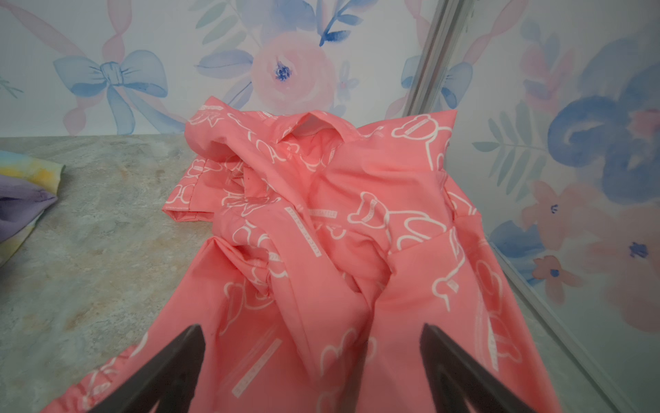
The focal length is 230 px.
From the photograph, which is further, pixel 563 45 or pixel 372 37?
pixel 372 37

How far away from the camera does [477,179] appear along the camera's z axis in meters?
0.348

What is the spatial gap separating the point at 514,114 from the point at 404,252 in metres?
0.277

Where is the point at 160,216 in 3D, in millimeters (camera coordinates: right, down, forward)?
(-170, 11, 258)

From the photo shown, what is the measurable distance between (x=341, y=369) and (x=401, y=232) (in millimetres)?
94

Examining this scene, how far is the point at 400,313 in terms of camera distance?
143mm

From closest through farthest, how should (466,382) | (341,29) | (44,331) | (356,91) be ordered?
(466,382) → (44,331) → (341,29) → (356,91)

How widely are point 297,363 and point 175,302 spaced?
0.276 ft

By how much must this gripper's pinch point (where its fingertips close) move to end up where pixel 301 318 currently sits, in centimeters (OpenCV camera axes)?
(-0.6, 1.2, 4.3)

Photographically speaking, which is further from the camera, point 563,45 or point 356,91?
point 356,91

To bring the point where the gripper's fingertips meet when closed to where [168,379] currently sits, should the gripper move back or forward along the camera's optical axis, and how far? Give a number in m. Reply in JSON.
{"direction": "back", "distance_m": 0.023}

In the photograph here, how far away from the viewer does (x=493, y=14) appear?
0.306 meters

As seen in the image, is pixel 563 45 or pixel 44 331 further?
pixel 563 45

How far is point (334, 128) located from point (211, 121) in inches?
4.54

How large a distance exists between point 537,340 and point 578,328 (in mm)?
103

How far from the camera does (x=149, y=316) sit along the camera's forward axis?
18.5 cm

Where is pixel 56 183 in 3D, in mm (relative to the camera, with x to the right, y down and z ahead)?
(-299, -25, 268)

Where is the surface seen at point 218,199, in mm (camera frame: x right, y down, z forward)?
(-104, -7, 255)

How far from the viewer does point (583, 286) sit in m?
0.236

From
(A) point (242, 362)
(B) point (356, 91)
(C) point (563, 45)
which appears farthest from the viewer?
(B) point (356, 91)

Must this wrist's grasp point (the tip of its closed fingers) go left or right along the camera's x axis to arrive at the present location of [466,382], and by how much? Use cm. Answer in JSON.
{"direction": "right", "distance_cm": 4.6}

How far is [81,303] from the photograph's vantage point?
18.7 cm

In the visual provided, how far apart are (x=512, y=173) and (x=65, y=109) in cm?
65.4

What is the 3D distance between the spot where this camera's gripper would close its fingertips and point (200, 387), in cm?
7.0

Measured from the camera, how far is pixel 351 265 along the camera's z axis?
0.538 feet

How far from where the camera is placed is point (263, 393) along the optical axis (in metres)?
0.134

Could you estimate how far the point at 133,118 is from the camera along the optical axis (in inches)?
15.17
